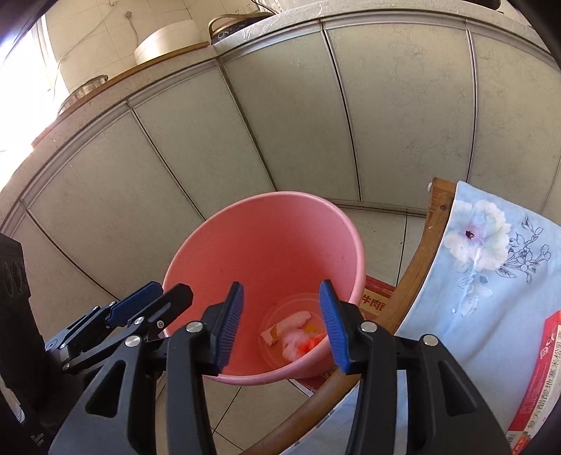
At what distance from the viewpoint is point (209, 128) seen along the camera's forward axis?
608 mm

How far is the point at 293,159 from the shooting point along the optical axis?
2.591 feet

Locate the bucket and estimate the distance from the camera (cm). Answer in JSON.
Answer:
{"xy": [266, 251], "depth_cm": 32.5}

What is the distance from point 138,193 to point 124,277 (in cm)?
22.0

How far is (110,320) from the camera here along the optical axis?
0.387 feet

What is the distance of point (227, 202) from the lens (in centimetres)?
73.4

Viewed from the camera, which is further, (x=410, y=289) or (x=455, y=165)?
(x=455, y=165)

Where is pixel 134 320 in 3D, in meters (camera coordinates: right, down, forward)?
(-0.089, 0.054, 0.100)

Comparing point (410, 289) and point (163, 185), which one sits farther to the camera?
point (163, 185)

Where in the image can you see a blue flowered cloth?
[491,265]

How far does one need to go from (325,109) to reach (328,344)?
2.100 feet

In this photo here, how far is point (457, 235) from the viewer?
0.508 feet

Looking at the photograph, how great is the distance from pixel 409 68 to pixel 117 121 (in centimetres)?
73.5

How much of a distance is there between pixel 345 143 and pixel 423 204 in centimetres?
35.6

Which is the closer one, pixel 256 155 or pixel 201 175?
pixel 201 175

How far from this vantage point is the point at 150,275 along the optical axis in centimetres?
51.2

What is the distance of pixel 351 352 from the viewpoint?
0.216 ft

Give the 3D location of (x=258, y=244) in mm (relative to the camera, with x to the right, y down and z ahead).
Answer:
(-32, 20, 314)

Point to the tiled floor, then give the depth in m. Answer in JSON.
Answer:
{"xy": [378, 224], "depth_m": 0.791}

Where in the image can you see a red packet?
(540, 367)

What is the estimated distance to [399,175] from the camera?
62.0 centimetres
